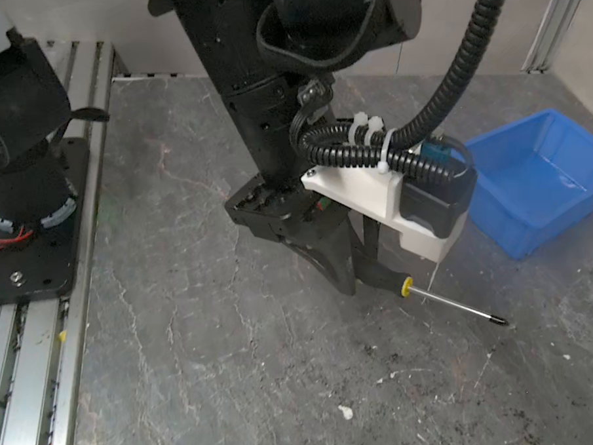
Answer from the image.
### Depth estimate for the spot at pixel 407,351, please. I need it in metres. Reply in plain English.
Around 0.373 m.

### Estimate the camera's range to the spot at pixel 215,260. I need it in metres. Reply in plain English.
Around 0.444 m.

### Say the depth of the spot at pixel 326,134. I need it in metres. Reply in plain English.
About 0.253 m from the camera.

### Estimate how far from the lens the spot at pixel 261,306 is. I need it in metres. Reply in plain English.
I'd estimate 0.407 m.

